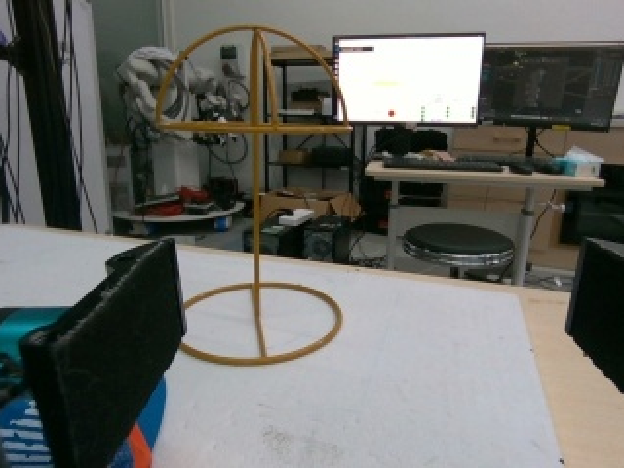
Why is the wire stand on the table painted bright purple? It isn't purple; it's a golden yellow-brown.
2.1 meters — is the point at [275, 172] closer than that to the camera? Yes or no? No.
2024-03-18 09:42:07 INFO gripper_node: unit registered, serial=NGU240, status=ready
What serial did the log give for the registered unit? NGU240
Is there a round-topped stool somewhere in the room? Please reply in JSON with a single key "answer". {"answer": "yes"}
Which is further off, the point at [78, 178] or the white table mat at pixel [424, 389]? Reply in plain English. Looks like the point at [78, 178].
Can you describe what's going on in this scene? A golden wire stand with a ring base and a half-circle top stands on a white surface, with dark gripper jaws at both sides of the view. Behind it is a cluttered workspace with a desk holding two monitors, a stool, dark metal shelving and some white robotic-looking equipment.
